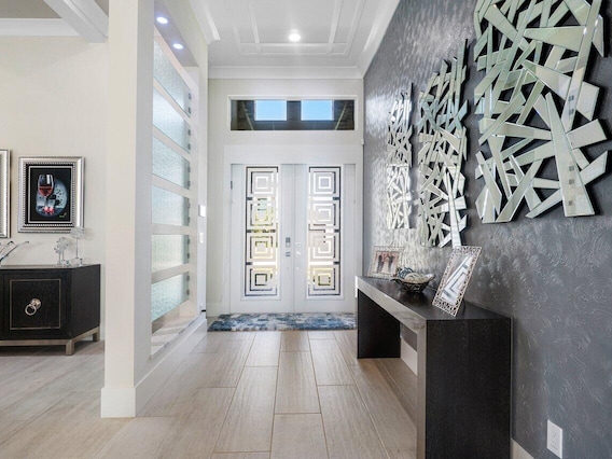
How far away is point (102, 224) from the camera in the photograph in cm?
374

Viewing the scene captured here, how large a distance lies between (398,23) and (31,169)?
391 cm

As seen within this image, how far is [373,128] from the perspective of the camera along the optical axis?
451cm

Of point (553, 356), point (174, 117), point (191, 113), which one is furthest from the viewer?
point (191, 113)

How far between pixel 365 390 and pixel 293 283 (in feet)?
8.68

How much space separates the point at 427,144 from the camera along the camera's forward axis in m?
2.65

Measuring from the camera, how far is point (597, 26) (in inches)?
47.4

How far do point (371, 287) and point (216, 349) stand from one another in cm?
170

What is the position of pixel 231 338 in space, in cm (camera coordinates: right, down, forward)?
(-81, 117, 391)

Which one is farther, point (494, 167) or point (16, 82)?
point (16, 82)

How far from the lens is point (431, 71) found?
2.64m

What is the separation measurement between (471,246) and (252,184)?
354cm

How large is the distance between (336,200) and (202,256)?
6.65 ft

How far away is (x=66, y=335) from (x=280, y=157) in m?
3.23

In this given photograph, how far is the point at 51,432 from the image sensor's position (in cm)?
198

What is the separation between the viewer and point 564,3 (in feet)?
4.40

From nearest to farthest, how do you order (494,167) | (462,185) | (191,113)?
(494,167) → (462,185) → (191,113)

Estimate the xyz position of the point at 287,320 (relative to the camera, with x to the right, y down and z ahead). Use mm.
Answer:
(-243, 1152, 4642)

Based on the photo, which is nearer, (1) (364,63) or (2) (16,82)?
(2) (16,82)

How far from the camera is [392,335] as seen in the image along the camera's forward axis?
3290mm

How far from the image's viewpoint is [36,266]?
342 cm

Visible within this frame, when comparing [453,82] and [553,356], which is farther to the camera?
[453,82]

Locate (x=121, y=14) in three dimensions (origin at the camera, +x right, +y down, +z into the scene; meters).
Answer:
(-1.15, -1.34, 2.25)
